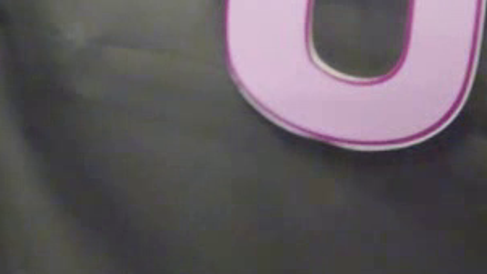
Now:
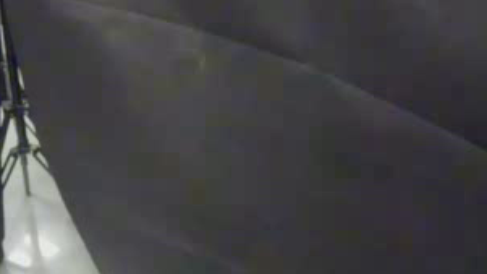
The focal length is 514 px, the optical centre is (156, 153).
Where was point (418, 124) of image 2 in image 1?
out of view
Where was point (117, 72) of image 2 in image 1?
out of view
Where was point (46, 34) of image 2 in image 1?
out of view
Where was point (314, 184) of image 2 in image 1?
out of view
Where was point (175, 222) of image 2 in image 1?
out of view
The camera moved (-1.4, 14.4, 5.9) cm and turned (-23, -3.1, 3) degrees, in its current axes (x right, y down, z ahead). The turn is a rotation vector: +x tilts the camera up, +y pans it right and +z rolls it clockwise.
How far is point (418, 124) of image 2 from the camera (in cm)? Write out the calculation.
Same point in image 1: out of view, so can't triangulate
Estimated depth ≈ 50.6 cm
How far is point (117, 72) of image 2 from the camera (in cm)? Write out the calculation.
Same point in image 1: out of view, so can't triangulate
Estimated depth ≈ 70.8 cm
